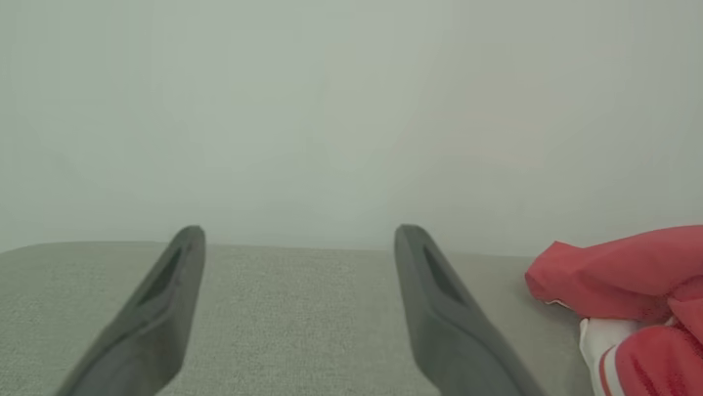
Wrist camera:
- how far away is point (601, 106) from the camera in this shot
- 60.8 cm
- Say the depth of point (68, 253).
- 43.2 cm
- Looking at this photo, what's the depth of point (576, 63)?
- 58.8 cm
